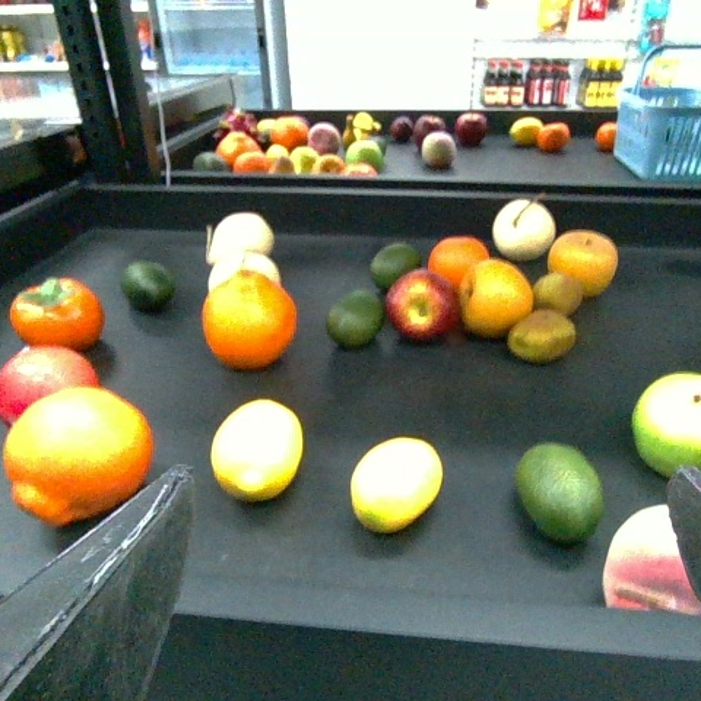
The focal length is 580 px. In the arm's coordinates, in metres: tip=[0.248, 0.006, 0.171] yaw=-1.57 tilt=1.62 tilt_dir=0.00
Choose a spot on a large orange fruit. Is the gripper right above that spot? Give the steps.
Large orange fruit: at (76, 451)
Where the gripper would land: below the picture
Gap right in the picture ≈ -0.221 m
Gap up in the picture ≈ 0.243 m
Picture right, in the arm's axes = (cos(yaw), sin(yaw)) = (cos(-1.57), sin(-1.57)) = (0.001, -1.000)
Picture up, in the arm's axes = (-sin(yaw), cos(yaw)) = (1.000, 0.001)
Move = gap right × picture right + gap up × picture up = -0.221 × (0.001, -1.000) + 0.243 × (1.000, 0.001) = (0.243, 0.221) m
New position = tip + move = (0.248, 0.006) + (0.243, 0.221) = (0.491, 0.227) m
Length of the move = √(0.243² + 0.221²) = 0.328 m
Lined up (within 0.02 m)? 0.328 ≥ 0.02, so no
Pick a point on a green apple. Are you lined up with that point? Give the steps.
Green apple: at (691, 421)
Where the gripper would land: below the picture
Gap right in the picture ≈ 0.225 m
Gap up in the picture ≈ 0.293 m
Picture right, in the arm's axes = (cos(yaw), sin(yaw)) = (cos(-1.57), sin(-1.57)) = (0.001, -1.000)
Picture up, in the arm's axes = (-sin(yaw), cos(yaw)) = (1.000, 0.001)
Move = gap right × picture right + gap up × picture up = 0.225 × (0.001, -1.000) + 0.293 × (1.000, 0.001) = (0.293, -0.225) m
New position = tip + move = (0.248, 0.006) + (0.293, -0.225) = (0.541, -0.219) m
Length of the move = √(0.293² + (-0.225)²) = 0.369 m
Lined up (within 0.02 m)? 0.369 ≥ 0.02, so no
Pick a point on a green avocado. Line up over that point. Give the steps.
Green avocado: at (561, 491)
Where the gripper would land: below the picture
Gap right in the picture ≈ 0.112 m
Gap up in the picture ≈ 0.237 m
Picture right, in the arm's axes = (cos(yaw), sin(yaw)) = (cos(-1.57), sin(-1.57)) = (0.001, -1.000)
Picture up, in the arm's axes = (-sin(yaw), cos(yaw)) = (1.000, 0.001)
Move = gap right × picture right + gap up × picture up = 0.112 × (0.001, -1.000) + 0.237 × (1.000, 0.001) = (0.237, -0.112) m
New position = tip + move = (0.248, 0.006) + (0.237, -0.112) = (0.485, -0.106) m
Length of the move = √(0.237² + (-0.112)²) = 0.262 m
Lined up before moving (within 0.02 m)? 0.262 ≥ 0.02, so no
